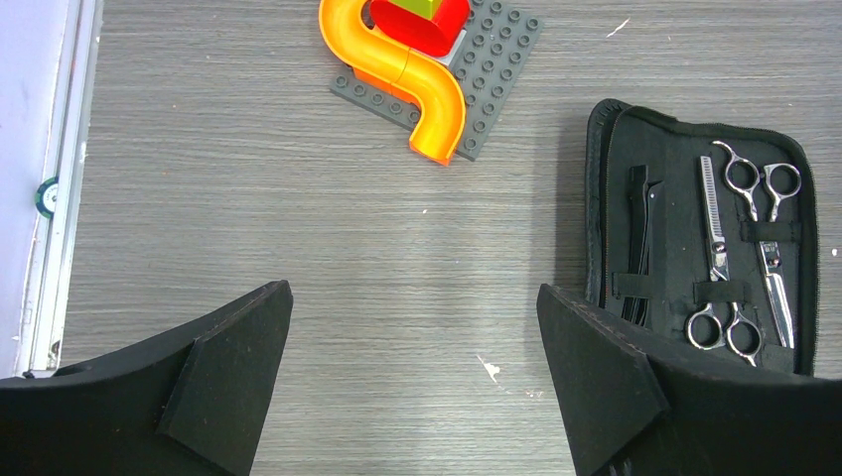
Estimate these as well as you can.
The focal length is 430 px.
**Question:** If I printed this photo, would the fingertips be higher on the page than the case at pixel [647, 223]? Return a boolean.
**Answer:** false

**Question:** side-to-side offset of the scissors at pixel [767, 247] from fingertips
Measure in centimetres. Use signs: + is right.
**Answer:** 25.9

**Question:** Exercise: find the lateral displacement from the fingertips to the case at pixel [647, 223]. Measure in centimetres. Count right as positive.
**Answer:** 15.7

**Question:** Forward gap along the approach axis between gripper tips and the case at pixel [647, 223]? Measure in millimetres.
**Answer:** 111

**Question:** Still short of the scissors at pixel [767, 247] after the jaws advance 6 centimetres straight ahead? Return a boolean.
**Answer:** true

